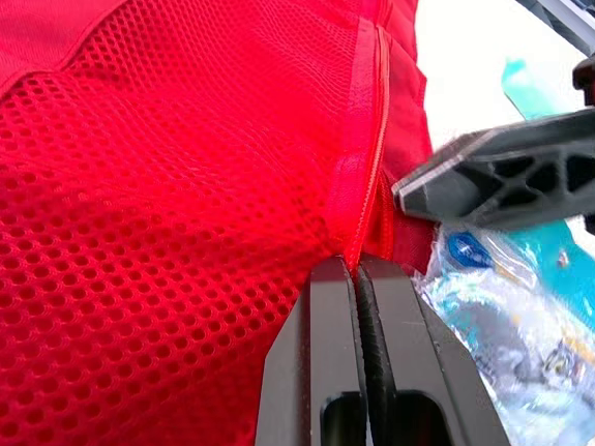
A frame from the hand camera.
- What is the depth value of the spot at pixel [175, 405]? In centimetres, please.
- ~7.8 centimetres
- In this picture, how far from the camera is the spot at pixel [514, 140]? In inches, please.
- ~4.3 inches
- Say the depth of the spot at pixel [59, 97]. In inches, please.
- ~4.2 inches
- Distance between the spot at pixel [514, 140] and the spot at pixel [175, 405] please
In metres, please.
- ~0.105 metres
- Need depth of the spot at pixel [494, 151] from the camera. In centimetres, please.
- ~11.0 centimetres
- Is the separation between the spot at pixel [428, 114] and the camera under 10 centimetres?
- no
